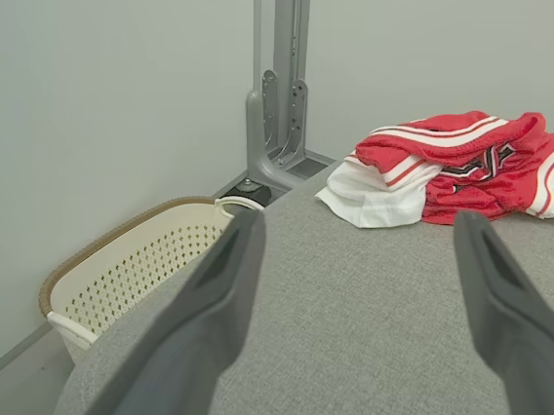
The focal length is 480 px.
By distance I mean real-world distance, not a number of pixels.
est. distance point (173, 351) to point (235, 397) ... 19.4 centimetres.
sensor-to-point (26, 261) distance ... 55.3 centimetres.
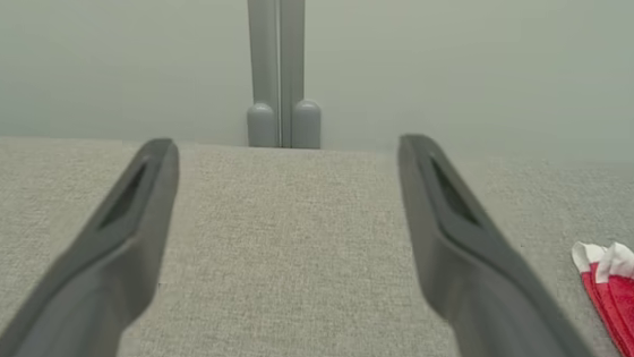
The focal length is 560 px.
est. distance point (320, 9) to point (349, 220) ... 38.9 centimetres.
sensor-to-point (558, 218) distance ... 36.9 centimetres.
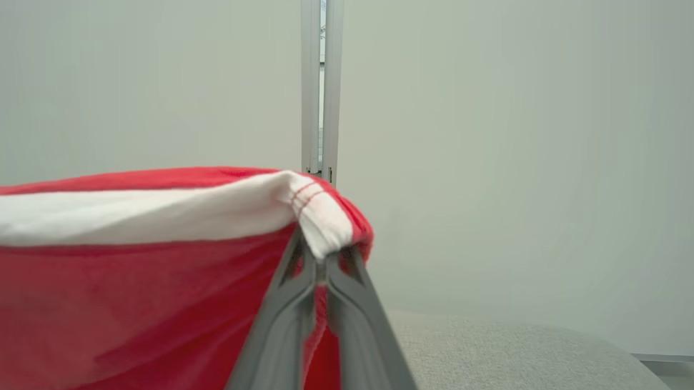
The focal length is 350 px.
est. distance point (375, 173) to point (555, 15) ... 41.2 centimetres.
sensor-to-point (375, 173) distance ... 72.7 centimetres.
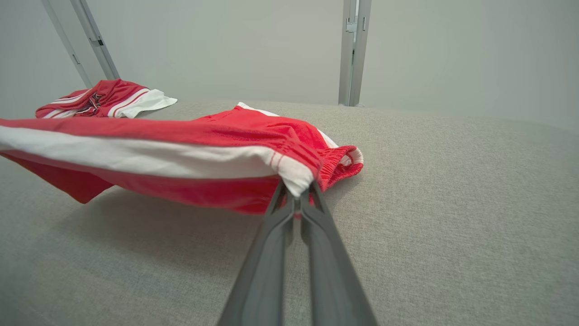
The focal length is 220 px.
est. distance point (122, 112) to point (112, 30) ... 64.0 centimetres.
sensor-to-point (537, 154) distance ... 27.9 centimetres.
